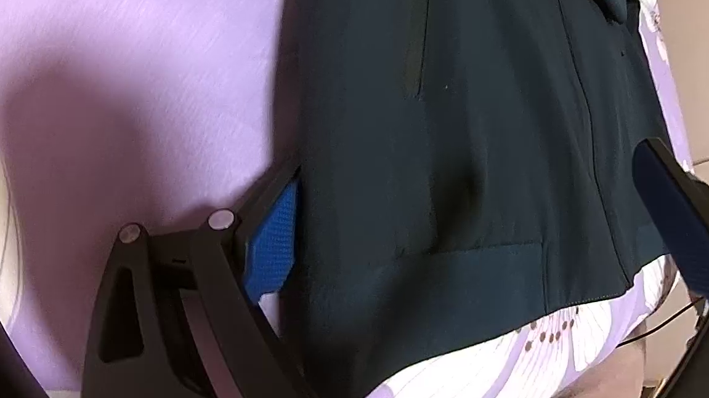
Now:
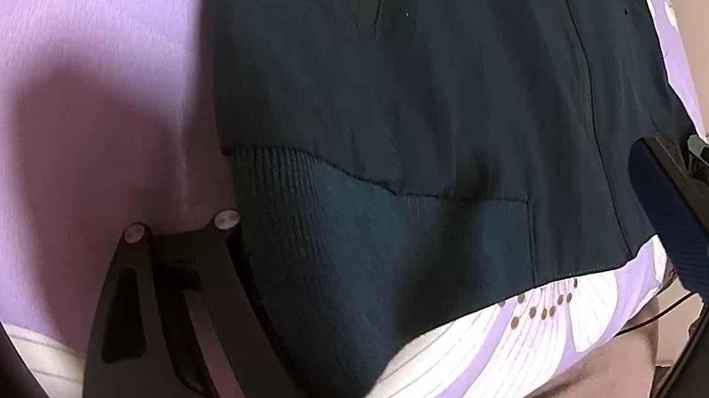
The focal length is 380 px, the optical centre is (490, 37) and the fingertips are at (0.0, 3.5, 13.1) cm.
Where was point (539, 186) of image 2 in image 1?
[552, 229]
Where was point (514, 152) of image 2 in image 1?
[531, 200]
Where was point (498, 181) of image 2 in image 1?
[518, 226]
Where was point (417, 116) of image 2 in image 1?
[453, 174]
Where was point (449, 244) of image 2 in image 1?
[478, 285]
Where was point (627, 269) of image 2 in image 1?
[623, 297]
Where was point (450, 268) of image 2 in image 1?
[478, 304]
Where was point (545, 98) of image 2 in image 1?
[555, 147]
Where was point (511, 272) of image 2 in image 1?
[528, 303]
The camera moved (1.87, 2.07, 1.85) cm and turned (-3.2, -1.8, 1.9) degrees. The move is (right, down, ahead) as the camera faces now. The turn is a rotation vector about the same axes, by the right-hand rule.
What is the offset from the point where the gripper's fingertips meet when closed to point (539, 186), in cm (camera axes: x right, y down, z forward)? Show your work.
Same point in image 1: (552, 229)
Lens distortion: too large to triangulate
Depth ≈ 17.5 cm
Right of the camera ≈ 2.4 cm
Down from the camera ≈ 7.3 cm
Offset = (right, down, depth) - fingertips = (2.4, 7.3, 17.5) - (0.0, 3.5, 13.1) = (2.4, 3.8, 4.4) cm
Between the fingers? no
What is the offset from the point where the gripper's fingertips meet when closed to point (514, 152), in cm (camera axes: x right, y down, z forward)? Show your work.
Same point in image 1: (531, 200)
Lens distortion: too large to triangulate
Depth ≈ 17.2 cm
Right of the camera ≈ 1.1 cm
Down from the camera ≈ 5.4 cm
Offset = (right, down, depth) - fingertips = (1.1, 5.4, 17.2) - (0.0, 3.5, 13.1) = (1.1, 1.9, 4.1) cm
Between the fingers? no
